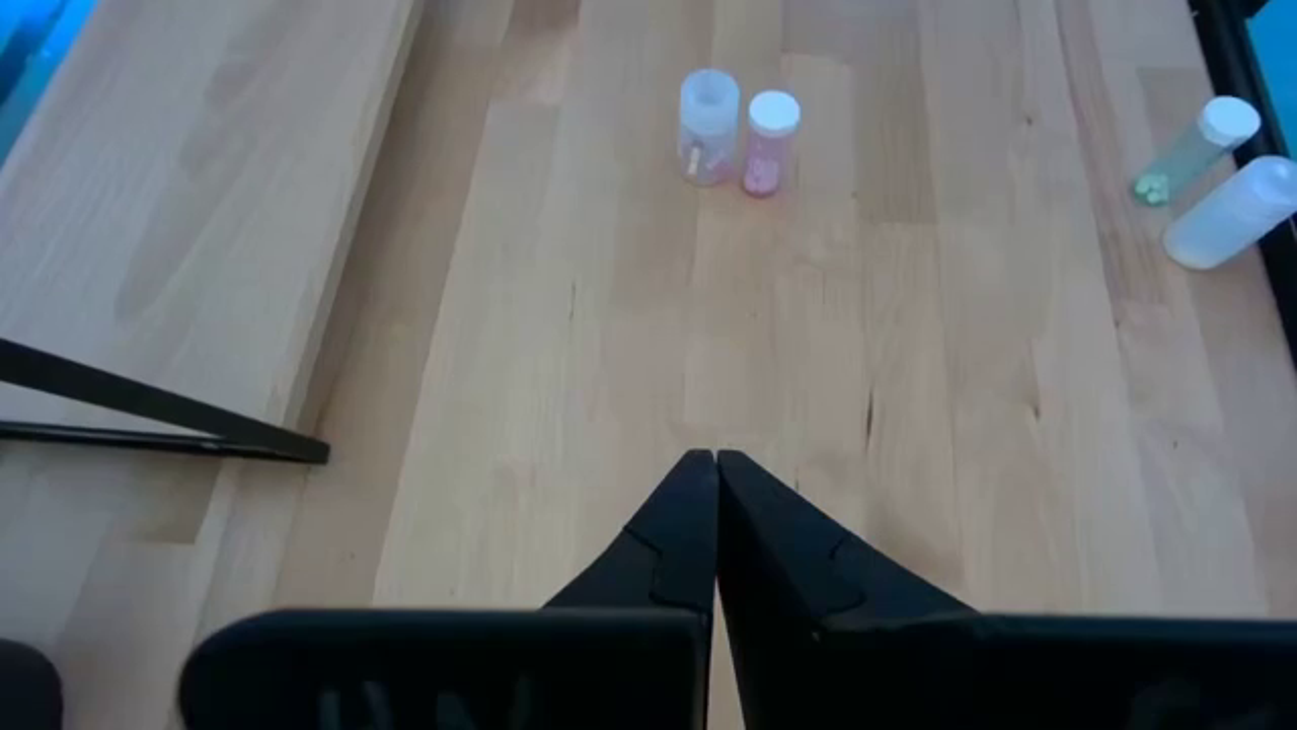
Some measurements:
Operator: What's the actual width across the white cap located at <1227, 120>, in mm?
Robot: 30 millimetres.
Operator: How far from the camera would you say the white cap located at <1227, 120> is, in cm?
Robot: 34.0 centimetres.
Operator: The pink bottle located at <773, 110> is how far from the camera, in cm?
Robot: 34.2 centimetres.
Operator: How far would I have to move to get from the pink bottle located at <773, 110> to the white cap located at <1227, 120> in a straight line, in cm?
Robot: 23.8 centimetres.
